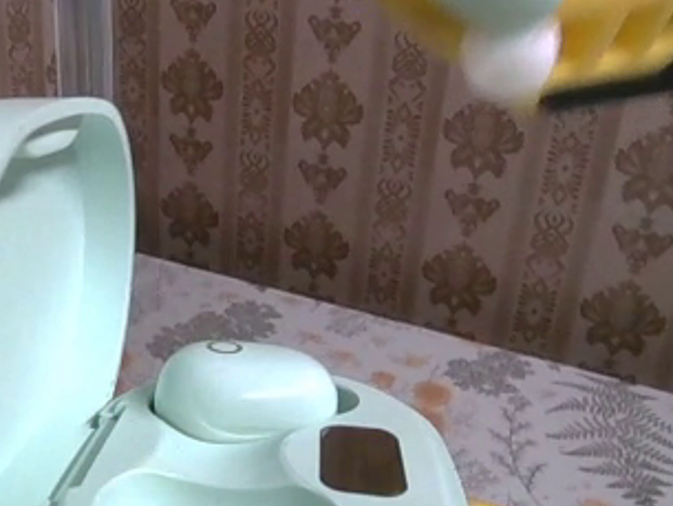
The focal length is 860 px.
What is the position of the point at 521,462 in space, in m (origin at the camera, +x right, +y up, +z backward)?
(0.125, -0.143, -0.607)

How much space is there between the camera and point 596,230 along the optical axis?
2.433 ft

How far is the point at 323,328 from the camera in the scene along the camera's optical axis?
744 mm

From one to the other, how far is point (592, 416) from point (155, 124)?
489mm

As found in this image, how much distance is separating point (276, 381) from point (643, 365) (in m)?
0.73

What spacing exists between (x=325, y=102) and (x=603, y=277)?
11.14 inches

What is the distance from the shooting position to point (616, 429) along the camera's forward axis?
2.143ft

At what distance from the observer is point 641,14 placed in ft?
0.45

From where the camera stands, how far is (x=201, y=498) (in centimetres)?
8.1

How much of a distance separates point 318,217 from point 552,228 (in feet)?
0.70

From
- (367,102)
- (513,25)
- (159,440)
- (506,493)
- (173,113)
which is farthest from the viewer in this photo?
(173,113)

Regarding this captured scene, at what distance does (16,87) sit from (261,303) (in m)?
0.31

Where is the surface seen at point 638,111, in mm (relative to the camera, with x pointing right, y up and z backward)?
(232, 110, -695)

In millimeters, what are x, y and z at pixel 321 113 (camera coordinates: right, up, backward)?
(-16, 127, -789)

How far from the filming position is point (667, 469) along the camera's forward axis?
0.62m

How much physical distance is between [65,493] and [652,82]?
0.406ft

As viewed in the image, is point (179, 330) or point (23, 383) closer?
point (23, 383)

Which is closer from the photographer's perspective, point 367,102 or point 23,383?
point 23,383

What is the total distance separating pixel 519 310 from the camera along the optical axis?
0.80 m

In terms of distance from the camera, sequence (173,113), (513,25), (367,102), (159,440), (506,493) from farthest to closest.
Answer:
(173,113) > (367,102) > (506,493) > (513,25) > (159,440)

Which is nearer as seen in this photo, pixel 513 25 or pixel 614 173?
pixel 513 25

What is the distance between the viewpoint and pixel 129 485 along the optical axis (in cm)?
7.9

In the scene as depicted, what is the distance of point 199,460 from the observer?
0.09 metres
